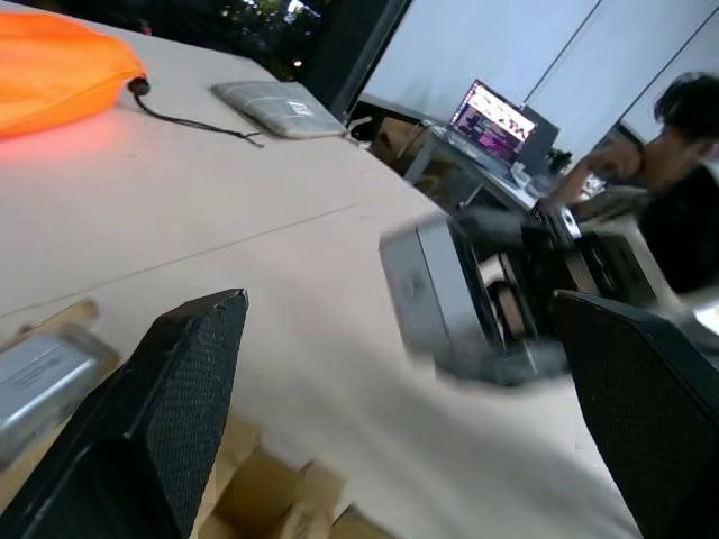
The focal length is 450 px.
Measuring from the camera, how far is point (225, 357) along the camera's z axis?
8.7cm

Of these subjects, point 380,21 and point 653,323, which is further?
point 380,21

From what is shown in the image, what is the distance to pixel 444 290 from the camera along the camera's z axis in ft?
0.45

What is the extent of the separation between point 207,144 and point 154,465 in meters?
0.45

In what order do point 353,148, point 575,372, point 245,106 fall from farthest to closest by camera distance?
point 353,148 > point 245,106 > point 575,372

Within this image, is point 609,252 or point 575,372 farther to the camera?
point 609,252

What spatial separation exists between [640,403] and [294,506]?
5.46 inches

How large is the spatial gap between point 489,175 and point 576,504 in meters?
1.22

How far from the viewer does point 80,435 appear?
2.18 inches

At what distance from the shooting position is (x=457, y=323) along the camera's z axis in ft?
0.44

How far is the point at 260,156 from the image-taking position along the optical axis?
0.51 meters

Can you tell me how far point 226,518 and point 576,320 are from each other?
0.517 ft

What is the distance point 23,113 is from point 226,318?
0.999ft

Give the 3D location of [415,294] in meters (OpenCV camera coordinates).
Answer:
(0.017, 0.007, 0.139)

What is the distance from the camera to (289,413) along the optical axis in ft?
0.81

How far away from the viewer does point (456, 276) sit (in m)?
0.14

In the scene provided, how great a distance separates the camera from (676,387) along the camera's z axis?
0.06m

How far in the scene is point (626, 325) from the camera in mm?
75

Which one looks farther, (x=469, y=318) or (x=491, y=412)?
(x=491, y=412)

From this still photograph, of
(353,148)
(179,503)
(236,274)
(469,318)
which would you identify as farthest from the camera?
(353,148)

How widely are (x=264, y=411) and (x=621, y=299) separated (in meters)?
0.18

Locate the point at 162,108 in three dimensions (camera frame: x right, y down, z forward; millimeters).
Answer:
(-210, -175, 470)

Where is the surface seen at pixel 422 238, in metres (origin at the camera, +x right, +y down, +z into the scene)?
(0.020, -0.010, 0.141)
